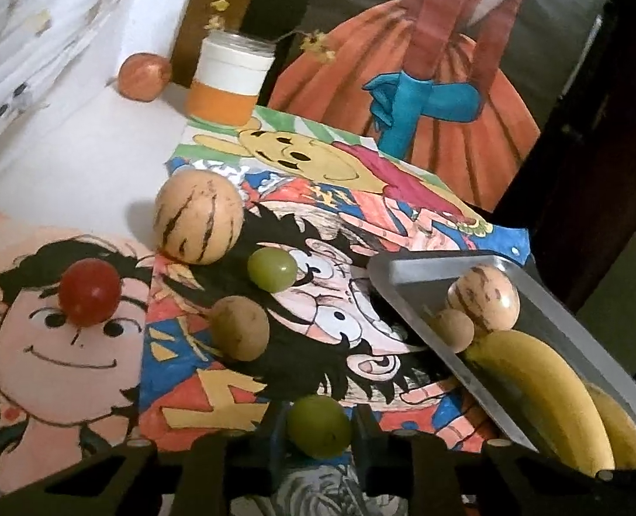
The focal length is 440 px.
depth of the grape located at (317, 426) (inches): 6
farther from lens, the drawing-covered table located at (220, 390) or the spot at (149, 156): spot at (149, 156)
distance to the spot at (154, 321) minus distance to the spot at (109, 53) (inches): -10
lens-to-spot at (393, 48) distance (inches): 30
